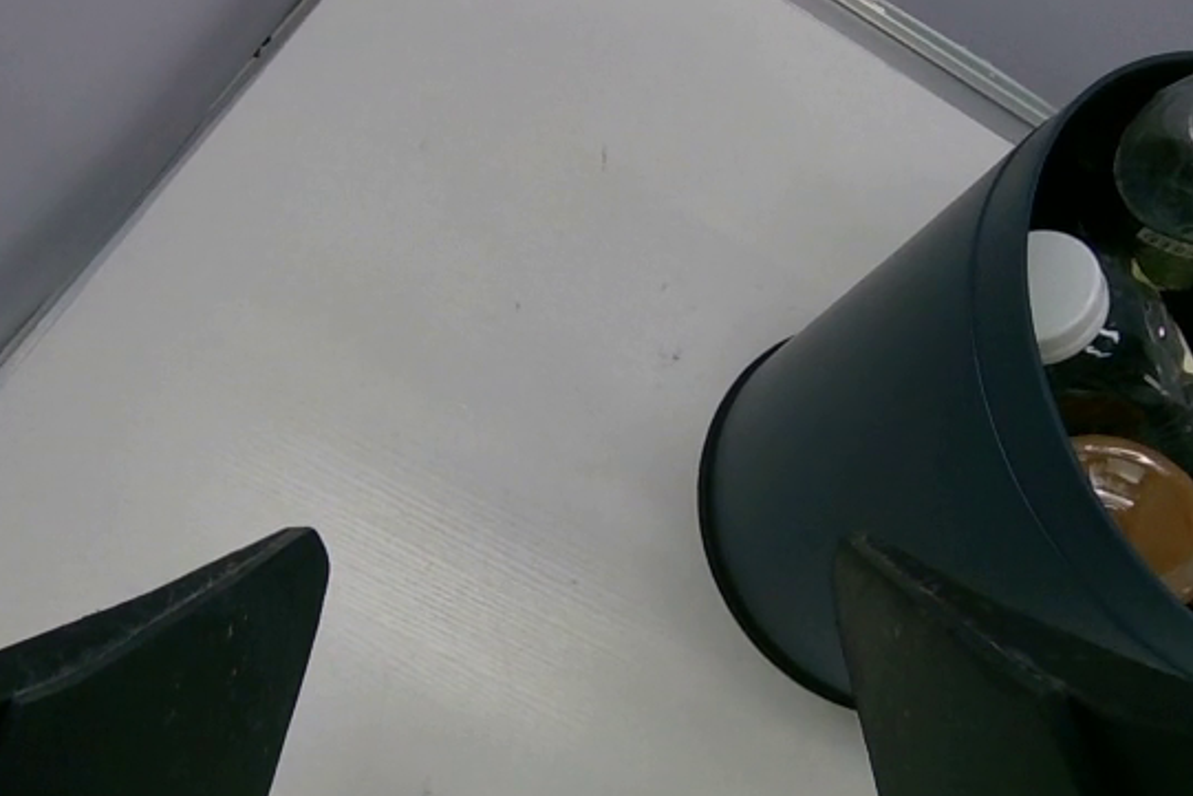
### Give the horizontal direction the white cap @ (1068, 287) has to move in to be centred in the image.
left

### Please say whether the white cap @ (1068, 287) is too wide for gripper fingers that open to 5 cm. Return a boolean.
false

